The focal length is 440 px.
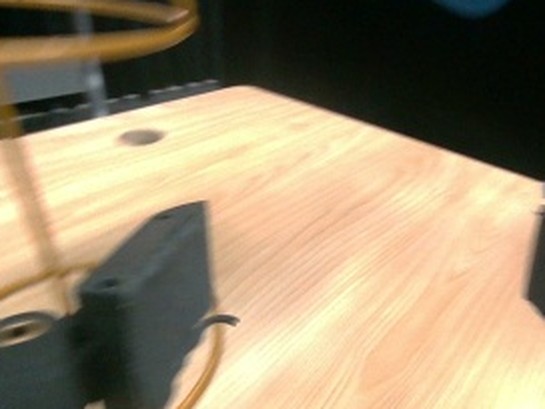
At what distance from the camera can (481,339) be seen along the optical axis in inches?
10.58

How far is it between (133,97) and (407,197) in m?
2.295

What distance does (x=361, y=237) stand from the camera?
1.213ft

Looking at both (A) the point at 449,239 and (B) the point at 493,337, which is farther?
(A) the point at 449,239

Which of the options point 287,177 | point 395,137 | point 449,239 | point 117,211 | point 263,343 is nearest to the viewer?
point 263,343

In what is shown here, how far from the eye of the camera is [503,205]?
0.422 metres

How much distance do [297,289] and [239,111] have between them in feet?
1.255

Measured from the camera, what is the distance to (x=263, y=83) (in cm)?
160.7

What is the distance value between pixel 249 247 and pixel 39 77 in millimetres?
1640

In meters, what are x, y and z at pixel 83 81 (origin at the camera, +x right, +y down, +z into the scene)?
(-0.724, -0.476, 1.806)

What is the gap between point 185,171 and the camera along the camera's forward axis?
46.8 cm

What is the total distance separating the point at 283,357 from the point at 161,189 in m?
0.234

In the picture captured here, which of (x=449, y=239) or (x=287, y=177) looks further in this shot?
(x=287, y=177)

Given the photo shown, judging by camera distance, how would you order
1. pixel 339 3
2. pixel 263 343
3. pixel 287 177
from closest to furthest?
pixel 263 343 → pixel 287 177 → pixel 339 3

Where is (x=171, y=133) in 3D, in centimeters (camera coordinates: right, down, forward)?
(-12.2, -8.7, 55.8)

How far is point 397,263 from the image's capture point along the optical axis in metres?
0.338

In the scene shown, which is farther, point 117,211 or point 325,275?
point 117,211

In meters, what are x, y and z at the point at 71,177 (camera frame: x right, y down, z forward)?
(-0.194, -0.026, 0.453)

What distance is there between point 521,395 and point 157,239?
24.6 centimetres

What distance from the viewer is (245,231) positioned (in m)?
0.376

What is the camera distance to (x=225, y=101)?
0.674 metres

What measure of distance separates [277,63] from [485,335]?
54.66 inches

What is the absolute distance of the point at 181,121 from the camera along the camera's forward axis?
0.590 metres
